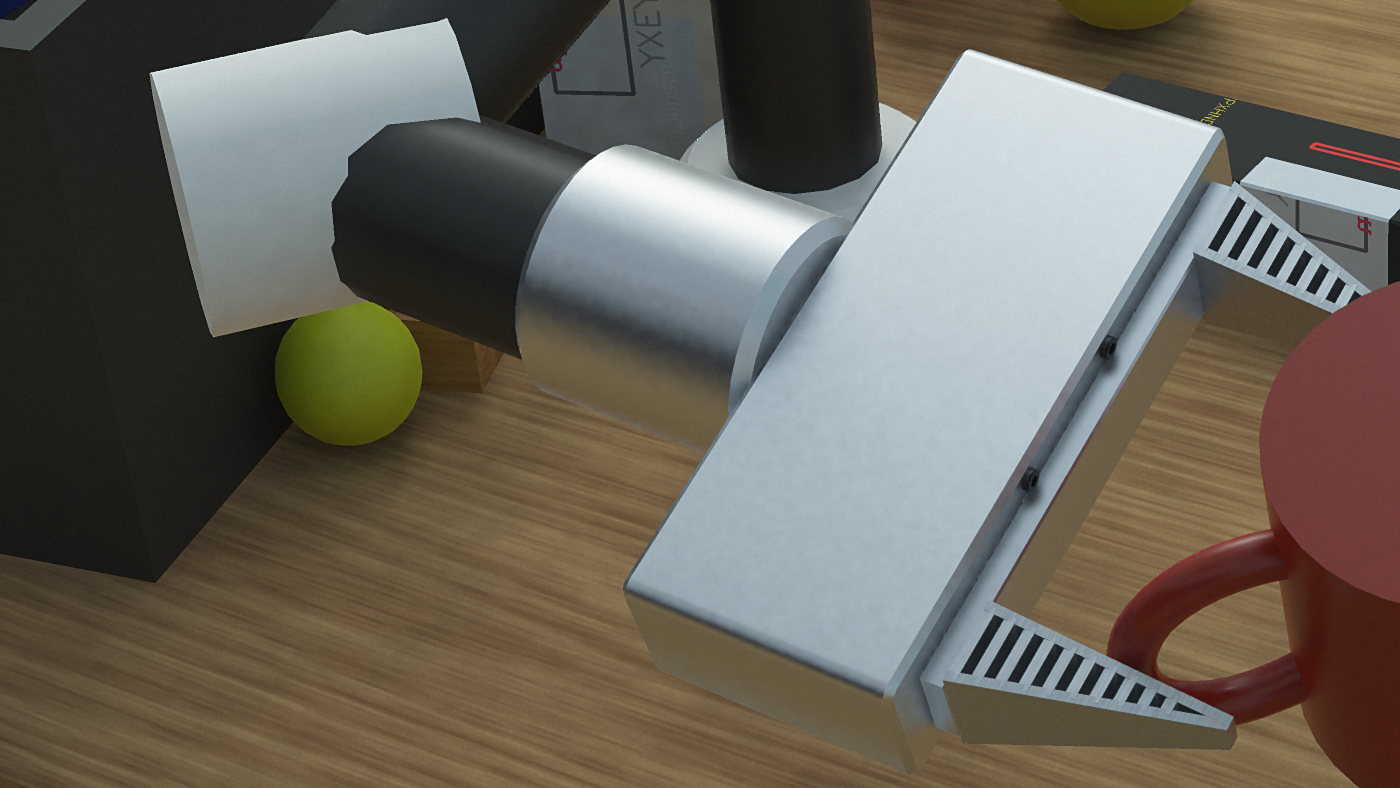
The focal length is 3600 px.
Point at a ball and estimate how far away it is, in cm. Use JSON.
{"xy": [348, 373], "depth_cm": 102.7}
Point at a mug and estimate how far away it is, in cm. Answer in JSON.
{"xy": [1312, 550], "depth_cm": 65.4}
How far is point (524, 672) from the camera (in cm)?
95.7
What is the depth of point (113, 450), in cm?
98.5
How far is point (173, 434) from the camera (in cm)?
100.6
